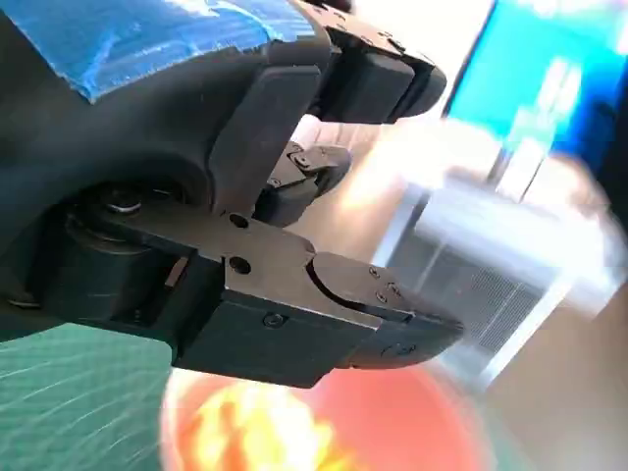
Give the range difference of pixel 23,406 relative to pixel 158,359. -7.4 centimeters
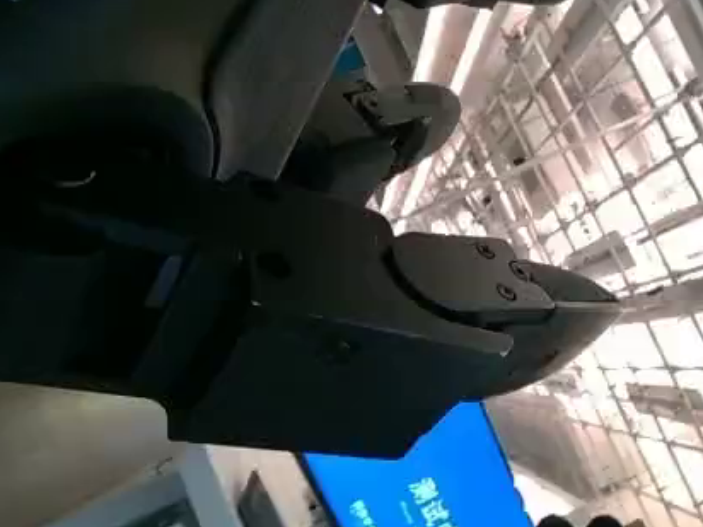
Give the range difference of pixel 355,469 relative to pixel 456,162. -342.6 centimeters
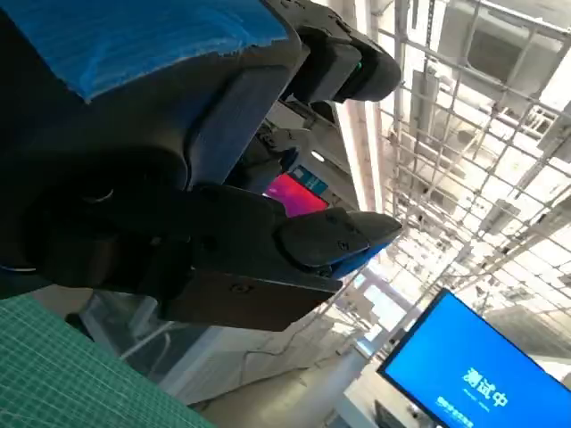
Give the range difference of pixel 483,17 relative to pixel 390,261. -171.2 centimeters
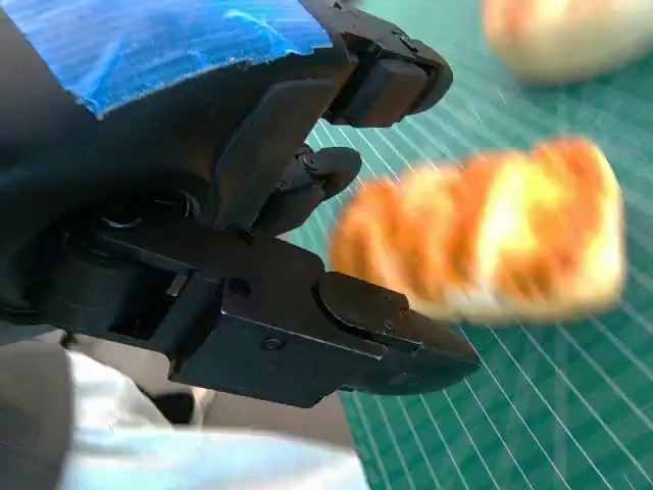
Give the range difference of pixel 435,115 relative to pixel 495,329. 8.5 centimeters
